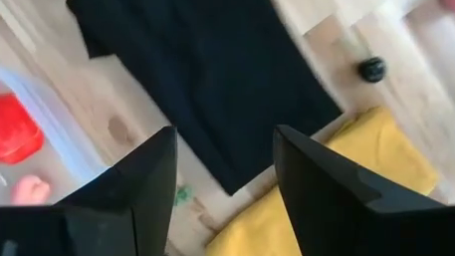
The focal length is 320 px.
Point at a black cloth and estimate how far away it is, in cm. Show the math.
Location: (174, 11)
Edges: (147, 92), (274, 10)
Apparent size = √((274 − 147)² + (92 − 10)²) = 151 px
Real size ≈ 13.9 cm
Distance from the camera = focal length × real size / apparent size = 320 × 13.9 / 151 = 29.5 cm
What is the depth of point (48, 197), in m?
0.310
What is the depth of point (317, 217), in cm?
7.5
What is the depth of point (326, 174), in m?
0.071
